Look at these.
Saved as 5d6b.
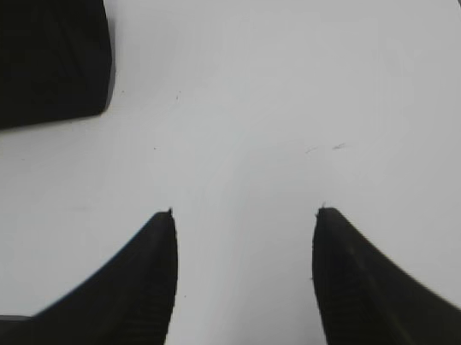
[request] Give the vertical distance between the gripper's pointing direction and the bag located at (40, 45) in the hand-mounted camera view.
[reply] 1.2 cm up
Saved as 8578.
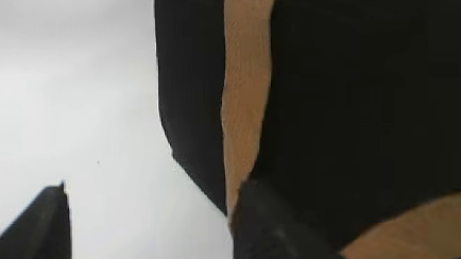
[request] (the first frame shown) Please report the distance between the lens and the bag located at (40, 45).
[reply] approx. 35.0 cm
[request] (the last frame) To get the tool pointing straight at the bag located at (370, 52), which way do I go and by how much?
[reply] 9.2 cm right, then 0.8 cm up
